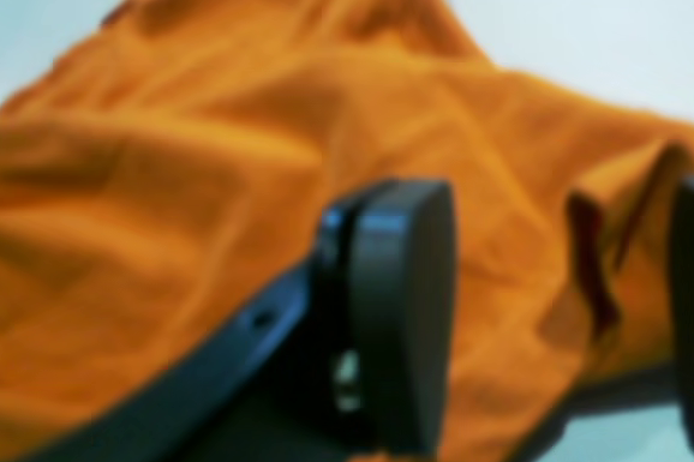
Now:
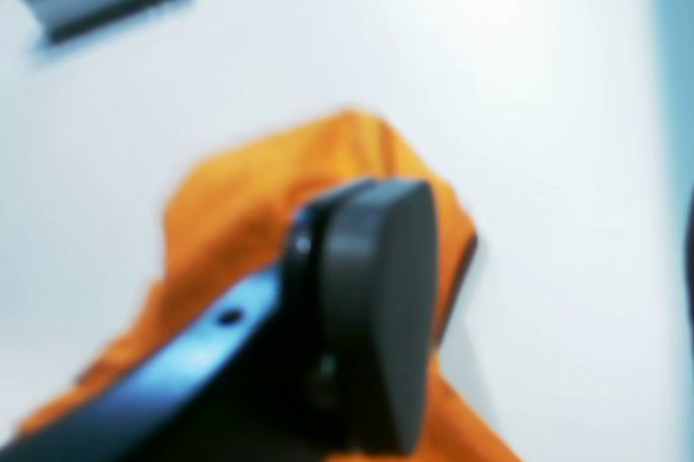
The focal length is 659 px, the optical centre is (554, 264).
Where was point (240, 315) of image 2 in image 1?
on the gripper
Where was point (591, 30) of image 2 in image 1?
out of view
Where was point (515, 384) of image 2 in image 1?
[629, 61]
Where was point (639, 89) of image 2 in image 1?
out of view
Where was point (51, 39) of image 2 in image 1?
out of view
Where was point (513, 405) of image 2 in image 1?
[624, 78]
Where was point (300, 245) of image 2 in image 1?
on the gripper
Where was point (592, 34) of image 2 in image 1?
out of view
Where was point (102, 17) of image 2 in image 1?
out of view
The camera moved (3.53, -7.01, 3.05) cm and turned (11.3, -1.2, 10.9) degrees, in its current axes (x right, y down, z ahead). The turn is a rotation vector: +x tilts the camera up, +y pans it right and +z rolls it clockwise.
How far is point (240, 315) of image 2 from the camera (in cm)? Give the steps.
Same point in image 1: it moves with the camera, so can't triangulate
Estimated depth ≈ 8.3 cm
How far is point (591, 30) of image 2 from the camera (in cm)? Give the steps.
Same point in image 1: out of view, so can't triangulate
Estimated depth ≈ 28.1 cm
